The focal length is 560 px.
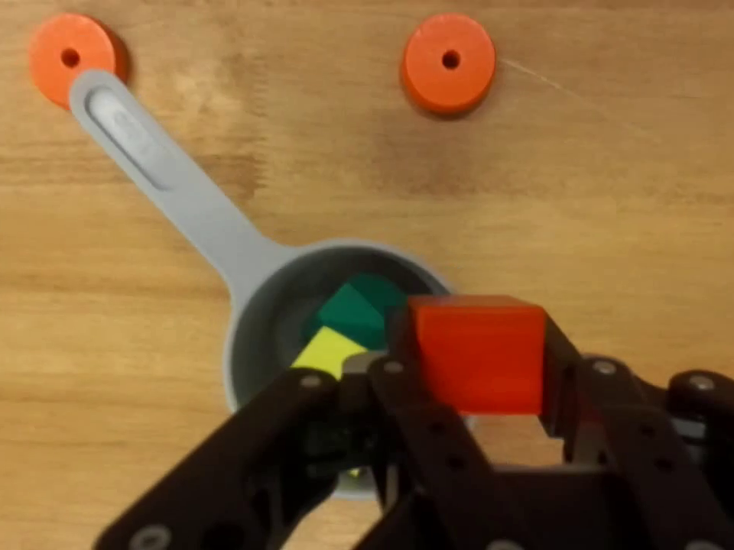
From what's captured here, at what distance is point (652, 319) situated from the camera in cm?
23.9

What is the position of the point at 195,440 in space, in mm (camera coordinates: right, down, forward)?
(-76, 73, 247)

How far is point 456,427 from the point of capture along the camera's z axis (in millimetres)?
97

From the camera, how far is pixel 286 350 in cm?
23.6

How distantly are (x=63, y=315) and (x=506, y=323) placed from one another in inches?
7.61

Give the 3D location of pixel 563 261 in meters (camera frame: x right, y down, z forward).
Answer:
(0.082, -0.006, 0.237)

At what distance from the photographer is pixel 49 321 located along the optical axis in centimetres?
24.2

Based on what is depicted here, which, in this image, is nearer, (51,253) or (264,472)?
(264,472)

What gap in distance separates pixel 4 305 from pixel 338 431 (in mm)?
197

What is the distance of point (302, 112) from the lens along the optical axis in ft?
0.759

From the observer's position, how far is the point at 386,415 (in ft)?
0.348

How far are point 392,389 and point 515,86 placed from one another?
160mm

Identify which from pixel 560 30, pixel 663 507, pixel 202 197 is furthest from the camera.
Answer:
pixel 560 30

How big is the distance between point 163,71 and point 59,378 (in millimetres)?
140

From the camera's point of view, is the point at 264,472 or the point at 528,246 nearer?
the point at 264,472

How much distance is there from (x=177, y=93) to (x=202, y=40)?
0.024 m

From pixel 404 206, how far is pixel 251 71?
0.084m

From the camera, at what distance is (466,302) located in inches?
6.22

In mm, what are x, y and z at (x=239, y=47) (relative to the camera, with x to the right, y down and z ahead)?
(-52, -93, 229)

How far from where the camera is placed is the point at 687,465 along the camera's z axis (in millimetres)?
89

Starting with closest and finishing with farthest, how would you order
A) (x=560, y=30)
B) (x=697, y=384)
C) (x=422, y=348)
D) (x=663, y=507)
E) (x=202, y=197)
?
1. (x=663, y=507)
2. (x=697, y=384)
3. (x=422, y=348)
4. (x=202, y=197)
5. (x=560, y=30)

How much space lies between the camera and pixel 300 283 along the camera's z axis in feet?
0.736

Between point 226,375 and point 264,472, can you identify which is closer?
point 264,472
